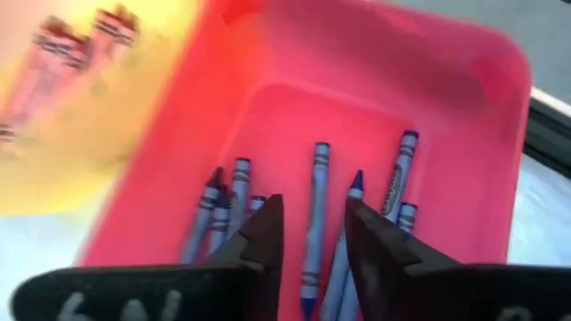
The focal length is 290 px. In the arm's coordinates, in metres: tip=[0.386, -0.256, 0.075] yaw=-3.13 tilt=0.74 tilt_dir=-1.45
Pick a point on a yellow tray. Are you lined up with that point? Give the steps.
Yellow tray: pixel (108, 117)
Spot straight below the gripper: (317, 227)
Offset right in the picture ≈ -0.118 m
Offset up in the picture ≈ 0.061 m
Picture right, in the arm's axes = (cos(yaw), sin(yaw)) = (cos(-3.13), sin(-3.13)) = (-1.000, -0.012)
Picture up, in the arm's axes = (-sin(yaw), cos(yaw)) = (0.012, -1.000)
Move = offset right × picture right + offset up × picture up = -0.118 × (-1.000, -0.012) + 0.061 × (0.012, -1.000) = (0.119, -0.060) m
New position = tip + move = (0.386, -0.256) + (0.119, -0.060) = (0.505, -0.316) m
Length of the move = √(0.119² + (-0.060)²) = 0.133 m
Lined up (within 0.02 m)? 0.133 ≥ 0.02, so no
